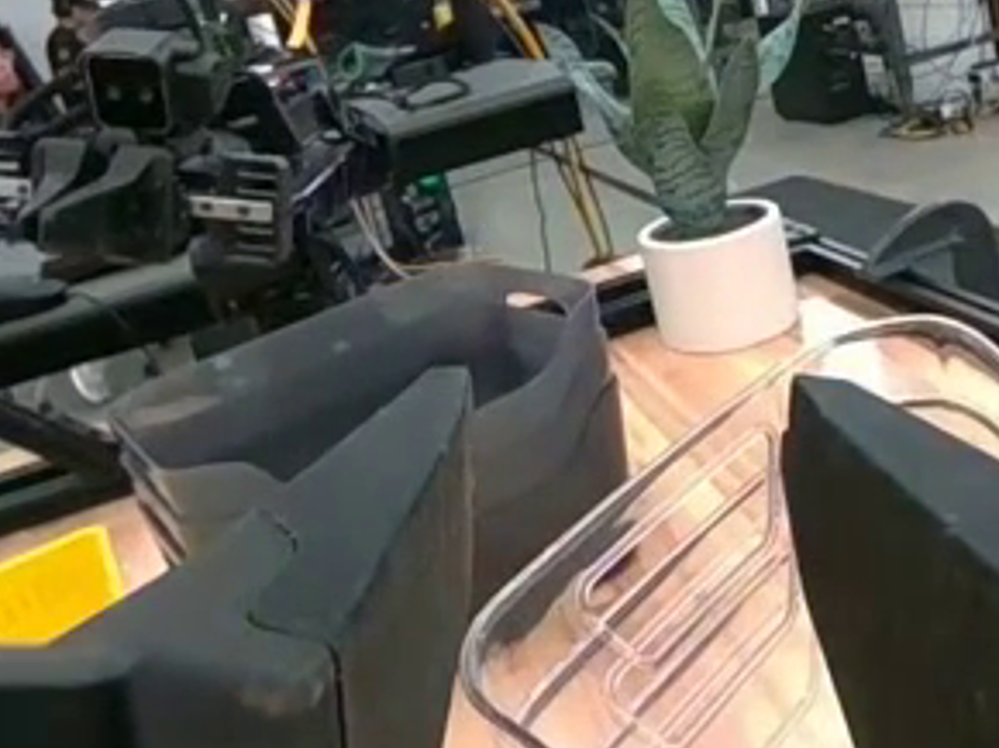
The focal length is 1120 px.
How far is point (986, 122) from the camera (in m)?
4.159
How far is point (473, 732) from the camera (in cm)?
40.9
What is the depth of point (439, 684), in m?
0.087
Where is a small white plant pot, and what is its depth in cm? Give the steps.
Location: (725, 280)
Edge pixels: (653, 294), (791, 263)
Apparent size = sqrt((791 - 653)^2 + (294 - 263)^2) = 141 px
True size ≈ 8.9 cm
Distance from the camera = focal length * true size / apparent size = 1120 * 8.9 / 141 = 70.7 cm
